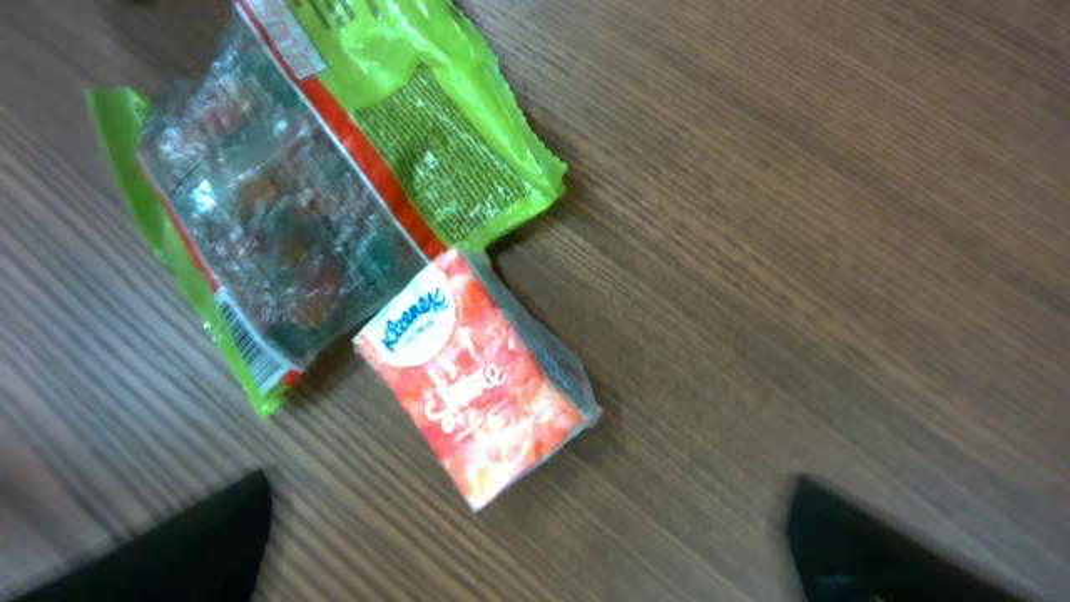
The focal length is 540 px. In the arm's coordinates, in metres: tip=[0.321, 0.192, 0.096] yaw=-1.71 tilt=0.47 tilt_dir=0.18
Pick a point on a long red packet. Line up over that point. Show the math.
Long red packet: pixel (489, 383)
Going straight down, the gripper lands at: (569, 415)
Offset right in the image ≈ -0.026 m
Offset up in the image ≈ 0.010 m
Image right, in the arm's axes = (cos(yaw), sin(yaw)) = (cos(-1.71), sin(-1.71)) = (-0.139, -0.990)
Image up, in the arm's axes = (-sin(yaw), cos(yaw)) = (0.990, -0.139)
Move = offset right × image right + offset up × image up = -0.026 × (-0.139, -0.990) + 0.010 × (0.990, -0.139) = (0.014, 0.024) m
Target = tip + move = (0.321, 0.192) + (0.014, 0.024) = (0.335, 0.216) m
Length of the move = √(0.014² + 0.024²) = 0.028 m
Lined up to begin with (within 0.02 m)? 0.028 ≥ 0.02, so no
